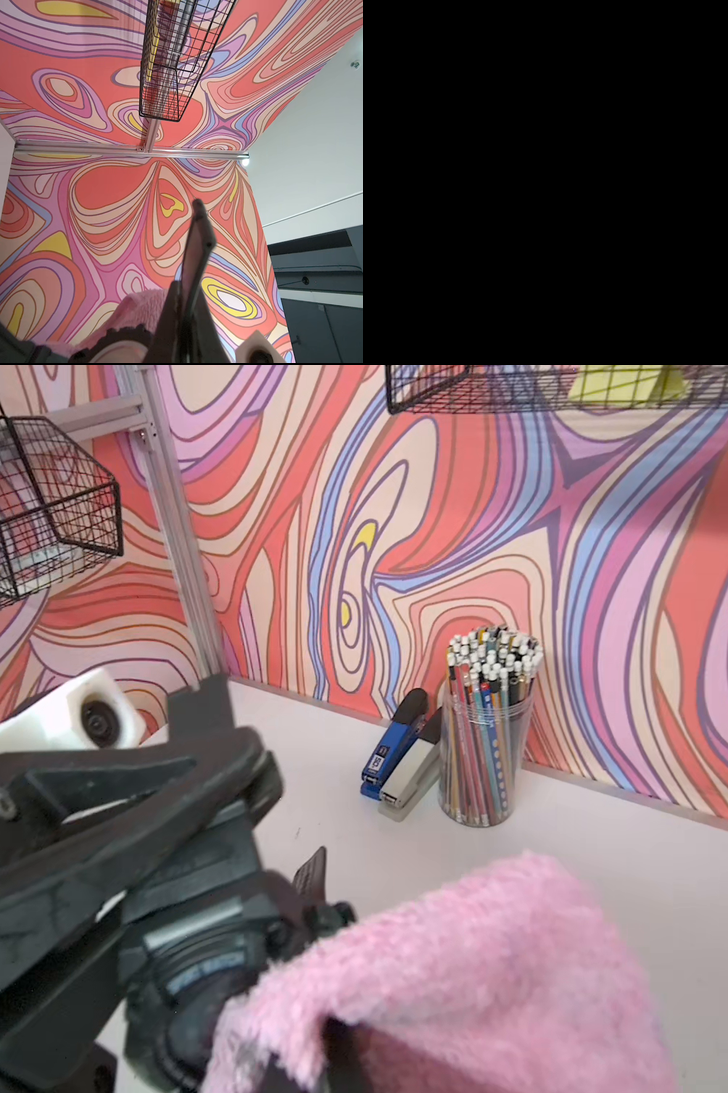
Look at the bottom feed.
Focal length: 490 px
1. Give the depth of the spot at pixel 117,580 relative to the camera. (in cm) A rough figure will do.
67 cm
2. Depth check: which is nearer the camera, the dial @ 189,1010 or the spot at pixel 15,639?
the dial @ 189,1010
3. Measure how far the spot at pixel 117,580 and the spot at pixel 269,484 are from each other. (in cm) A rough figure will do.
25 cm
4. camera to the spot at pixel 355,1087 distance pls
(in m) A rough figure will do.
0.06 m
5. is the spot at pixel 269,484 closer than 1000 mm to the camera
yes
